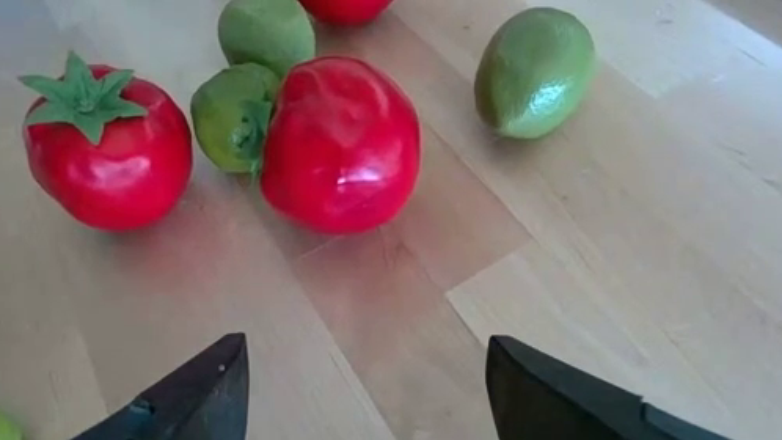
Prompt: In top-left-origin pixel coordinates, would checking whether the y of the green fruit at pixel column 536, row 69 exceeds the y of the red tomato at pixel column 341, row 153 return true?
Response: no

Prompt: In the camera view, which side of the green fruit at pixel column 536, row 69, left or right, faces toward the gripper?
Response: left

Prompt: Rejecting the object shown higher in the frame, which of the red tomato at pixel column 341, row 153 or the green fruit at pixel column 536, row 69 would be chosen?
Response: the red tomato

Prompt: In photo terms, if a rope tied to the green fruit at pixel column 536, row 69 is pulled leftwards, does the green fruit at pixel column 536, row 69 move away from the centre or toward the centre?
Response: toward the centre

